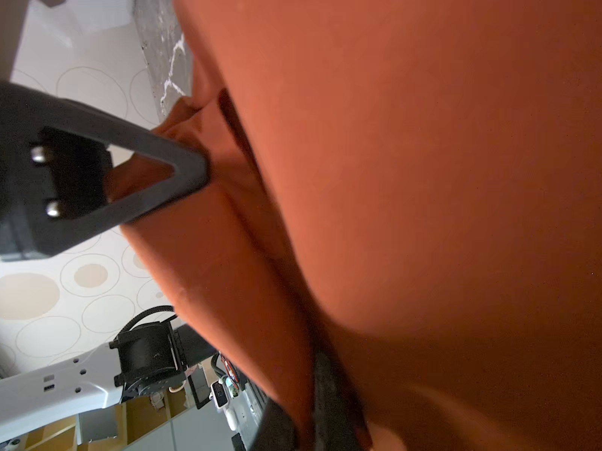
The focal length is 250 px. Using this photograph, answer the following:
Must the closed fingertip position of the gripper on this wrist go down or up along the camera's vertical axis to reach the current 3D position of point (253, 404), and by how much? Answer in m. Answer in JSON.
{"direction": "down", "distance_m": 0.190}

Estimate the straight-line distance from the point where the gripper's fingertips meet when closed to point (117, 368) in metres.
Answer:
0.375

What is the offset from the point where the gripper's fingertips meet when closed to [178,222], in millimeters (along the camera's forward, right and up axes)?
(21, -58, 52)

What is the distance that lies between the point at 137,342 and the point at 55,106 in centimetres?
37.0

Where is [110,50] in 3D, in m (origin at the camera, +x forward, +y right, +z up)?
(0.472, -0.353, 0.302)

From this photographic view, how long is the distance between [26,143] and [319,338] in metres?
0.133

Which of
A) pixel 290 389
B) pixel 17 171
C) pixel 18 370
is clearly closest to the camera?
pixel 290 389

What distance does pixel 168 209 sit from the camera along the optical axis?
11.7 cm

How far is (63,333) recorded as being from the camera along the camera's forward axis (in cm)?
60.0

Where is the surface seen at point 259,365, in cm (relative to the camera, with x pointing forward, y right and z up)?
(8.0, -1.3, -4.1)

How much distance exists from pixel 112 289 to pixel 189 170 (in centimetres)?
67.6

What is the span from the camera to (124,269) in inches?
24.58

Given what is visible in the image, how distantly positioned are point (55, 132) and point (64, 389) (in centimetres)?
34.8

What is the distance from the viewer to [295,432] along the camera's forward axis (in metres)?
0.067

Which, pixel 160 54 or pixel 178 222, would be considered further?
pixel 160 54

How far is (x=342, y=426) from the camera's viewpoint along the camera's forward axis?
0.062 metres

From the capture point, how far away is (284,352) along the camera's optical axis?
0.278ft

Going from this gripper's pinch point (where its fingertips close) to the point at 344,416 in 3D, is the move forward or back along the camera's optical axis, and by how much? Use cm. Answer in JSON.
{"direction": "back", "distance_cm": 3.0}

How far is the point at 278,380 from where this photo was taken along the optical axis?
7.6 cm

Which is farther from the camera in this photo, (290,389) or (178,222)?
(178,222)

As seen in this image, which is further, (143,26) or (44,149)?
(143,26)

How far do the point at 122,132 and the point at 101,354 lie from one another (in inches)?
14.33

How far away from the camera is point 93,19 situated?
0.398m

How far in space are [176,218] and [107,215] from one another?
29mm

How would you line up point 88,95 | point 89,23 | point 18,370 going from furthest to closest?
point 18,370 → point 88,95 → point 89,23

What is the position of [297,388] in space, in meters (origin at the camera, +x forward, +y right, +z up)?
(0.074, -0.001, -0.044)

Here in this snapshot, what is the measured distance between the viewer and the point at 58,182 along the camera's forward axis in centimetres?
10.9
